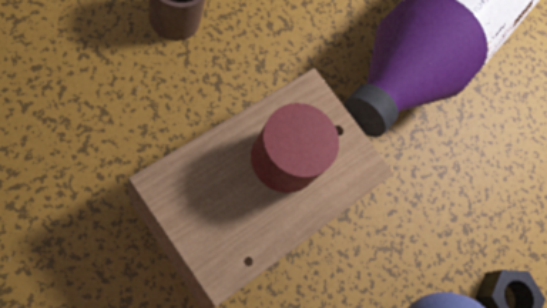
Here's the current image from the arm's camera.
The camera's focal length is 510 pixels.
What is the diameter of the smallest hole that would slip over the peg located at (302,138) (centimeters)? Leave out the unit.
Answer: 3.8
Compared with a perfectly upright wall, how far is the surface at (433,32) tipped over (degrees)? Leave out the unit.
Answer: 61
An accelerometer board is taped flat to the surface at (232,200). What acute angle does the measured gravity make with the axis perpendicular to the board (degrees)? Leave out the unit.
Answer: 0
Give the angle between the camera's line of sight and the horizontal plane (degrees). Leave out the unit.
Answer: 66
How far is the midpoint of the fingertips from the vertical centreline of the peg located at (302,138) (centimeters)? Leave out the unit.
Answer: 10.2
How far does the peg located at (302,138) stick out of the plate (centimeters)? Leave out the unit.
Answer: 3.0
